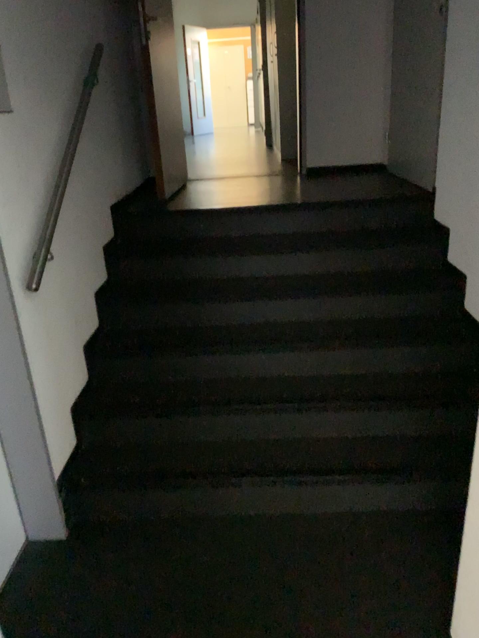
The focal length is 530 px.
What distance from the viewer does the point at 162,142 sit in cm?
374

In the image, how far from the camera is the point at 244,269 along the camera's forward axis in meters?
2.89

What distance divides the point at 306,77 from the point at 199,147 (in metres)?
0.98

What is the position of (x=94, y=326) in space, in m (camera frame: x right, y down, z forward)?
(-0.73, 0.07, 2.72)

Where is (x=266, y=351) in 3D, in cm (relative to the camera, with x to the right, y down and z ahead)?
(14, 19, 259)

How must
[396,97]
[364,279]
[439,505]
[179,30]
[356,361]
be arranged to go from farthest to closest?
[179,30] > [396,97] > [364,279] > [356,361] > [439,505]

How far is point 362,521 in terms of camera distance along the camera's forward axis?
2.11m

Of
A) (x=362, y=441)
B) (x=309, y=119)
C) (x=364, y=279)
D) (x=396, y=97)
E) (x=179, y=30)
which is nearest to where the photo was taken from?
(x=362, y=441)

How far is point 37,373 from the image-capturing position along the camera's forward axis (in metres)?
1.97

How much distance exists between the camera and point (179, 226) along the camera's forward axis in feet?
10.3

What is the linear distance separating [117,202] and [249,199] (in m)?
0.83

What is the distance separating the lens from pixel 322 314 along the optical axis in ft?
8.83

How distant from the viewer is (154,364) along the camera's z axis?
8.47 feet

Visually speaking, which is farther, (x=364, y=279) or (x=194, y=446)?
(x=364, y=279)

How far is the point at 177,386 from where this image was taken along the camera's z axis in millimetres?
2480

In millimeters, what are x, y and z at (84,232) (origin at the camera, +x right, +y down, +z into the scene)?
(-753, -394, 2623)

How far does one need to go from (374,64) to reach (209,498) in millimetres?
3295

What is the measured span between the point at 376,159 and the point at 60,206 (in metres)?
2.73

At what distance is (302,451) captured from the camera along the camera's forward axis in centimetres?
224

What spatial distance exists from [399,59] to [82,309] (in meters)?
2.55

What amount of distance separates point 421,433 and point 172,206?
82.0 inches

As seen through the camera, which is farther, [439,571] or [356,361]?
[356,361]

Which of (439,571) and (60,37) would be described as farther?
(60,37)
